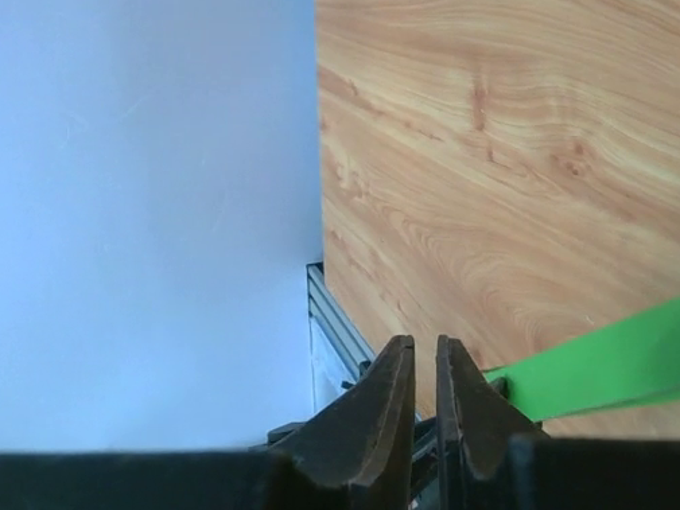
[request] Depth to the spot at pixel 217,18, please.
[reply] Around 24.6 inches
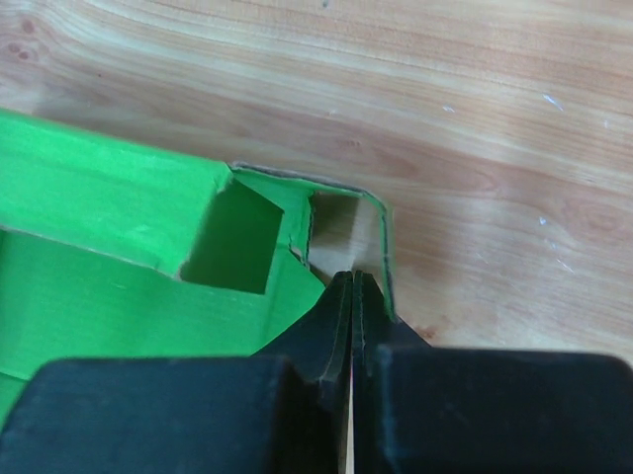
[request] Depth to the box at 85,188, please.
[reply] Around 3.2 inches
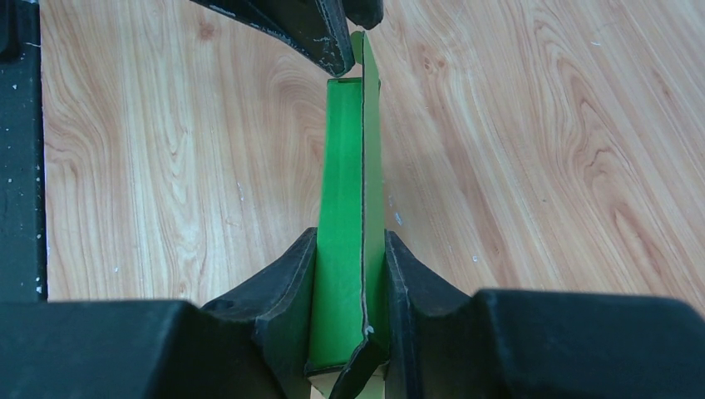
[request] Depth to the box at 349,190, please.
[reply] Around 5.1 inches
